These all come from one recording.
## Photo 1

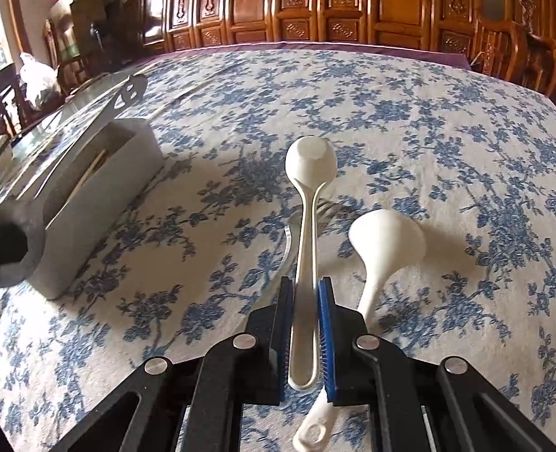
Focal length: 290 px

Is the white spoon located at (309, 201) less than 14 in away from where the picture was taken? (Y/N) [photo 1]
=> Y
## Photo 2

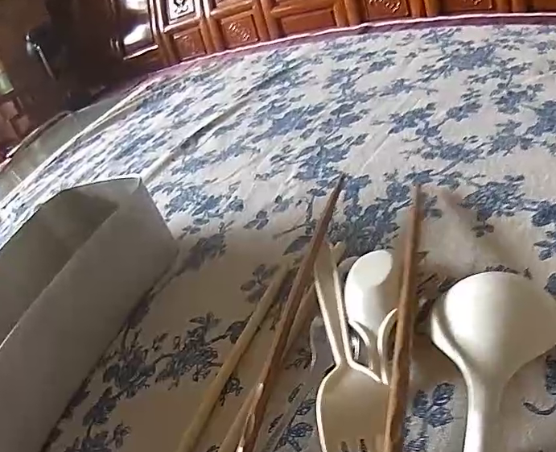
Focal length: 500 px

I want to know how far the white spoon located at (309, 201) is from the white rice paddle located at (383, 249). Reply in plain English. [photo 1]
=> Somewhere around 2.2 in.
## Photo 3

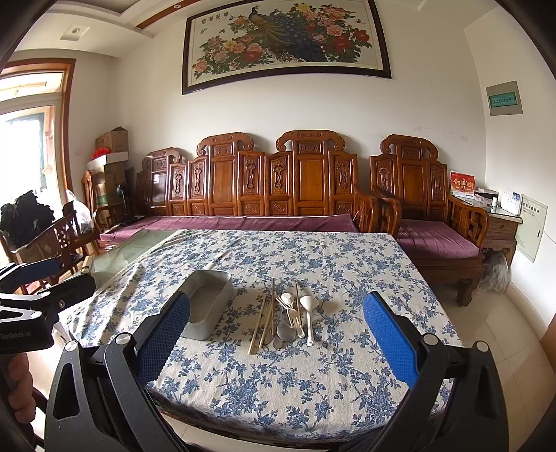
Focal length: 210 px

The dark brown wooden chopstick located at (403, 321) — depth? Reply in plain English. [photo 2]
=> The camera is 6.8 in from the dark brown wooden chopstick located at (403, 321).
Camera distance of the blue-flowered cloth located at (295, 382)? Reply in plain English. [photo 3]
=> Close to 12.2 in.
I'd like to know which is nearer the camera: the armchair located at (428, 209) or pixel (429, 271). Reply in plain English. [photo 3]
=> Should be pixel (429, 271).
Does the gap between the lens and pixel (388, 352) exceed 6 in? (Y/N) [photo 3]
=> N
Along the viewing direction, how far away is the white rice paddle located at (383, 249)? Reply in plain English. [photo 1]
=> Its depth is about 6.5 in.
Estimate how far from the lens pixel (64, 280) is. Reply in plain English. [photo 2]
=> Approximately 9.8 in.
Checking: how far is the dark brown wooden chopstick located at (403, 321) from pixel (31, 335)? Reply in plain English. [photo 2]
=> Best guess: 7.2 in.
